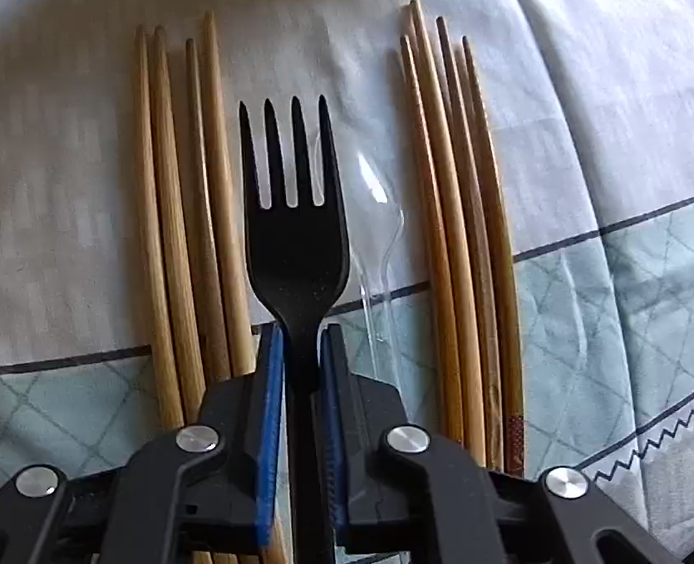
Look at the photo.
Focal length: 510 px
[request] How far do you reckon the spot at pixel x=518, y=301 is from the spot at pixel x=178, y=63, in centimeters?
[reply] 14.6
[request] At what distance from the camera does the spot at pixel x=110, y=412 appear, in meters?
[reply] 0.140
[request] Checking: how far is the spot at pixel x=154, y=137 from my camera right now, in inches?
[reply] 6.1
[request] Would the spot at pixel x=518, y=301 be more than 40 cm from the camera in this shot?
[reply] Nope
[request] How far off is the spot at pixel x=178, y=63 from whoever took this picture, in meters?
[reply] 0.160
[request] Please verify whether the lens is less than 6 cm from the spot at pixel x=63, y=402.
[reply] Nope
